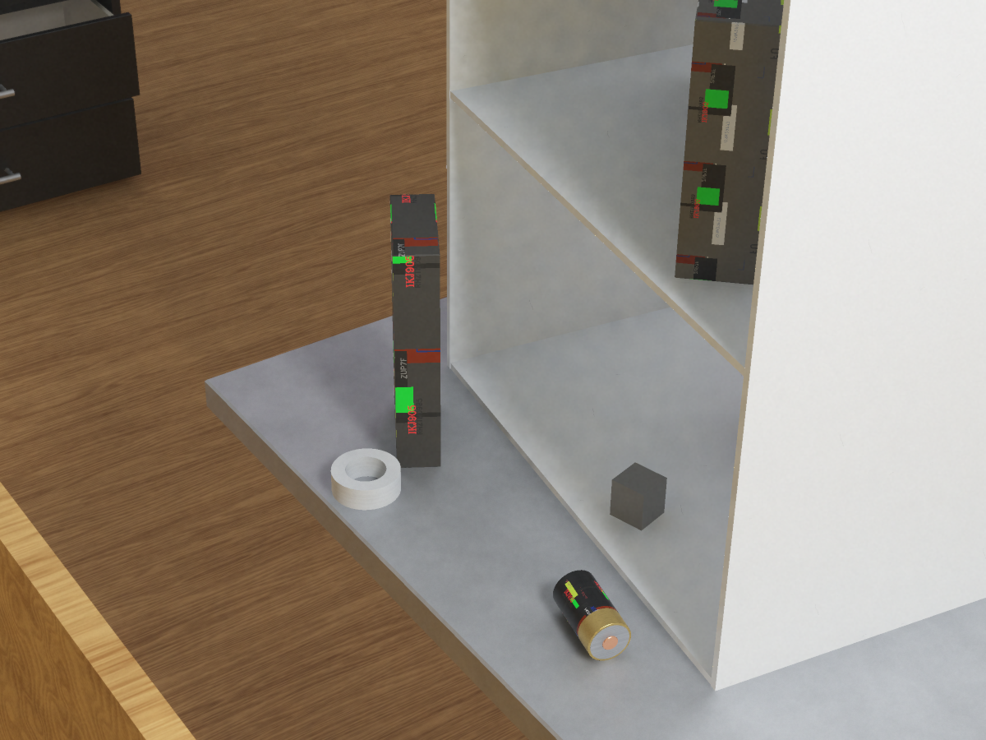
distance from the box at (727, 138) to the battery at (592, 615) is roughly 0.35 meters
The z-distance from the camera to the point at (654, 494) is 1.37 meters.
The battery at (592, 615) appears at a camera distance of 1.25 meters.
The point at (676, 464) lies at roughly 1.44 meters from the camera.
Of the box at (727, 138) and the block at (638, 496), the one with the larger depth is the block.
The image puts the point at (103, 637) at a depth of 0.94 meters.
